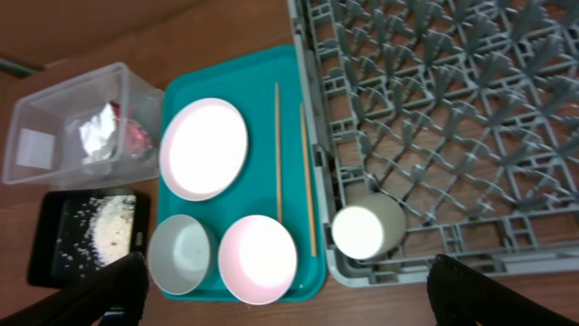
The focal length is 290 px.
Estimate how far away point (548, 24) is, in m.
0.37
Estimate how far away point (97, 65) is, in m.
0.72
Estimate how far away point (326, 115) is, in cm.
43.6
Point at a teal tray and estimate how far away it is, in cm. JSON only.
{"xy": [238, 81], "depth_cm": 54.5}
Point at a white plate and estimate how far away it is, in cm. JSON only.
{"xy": [204, 144], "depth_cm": 53.8}
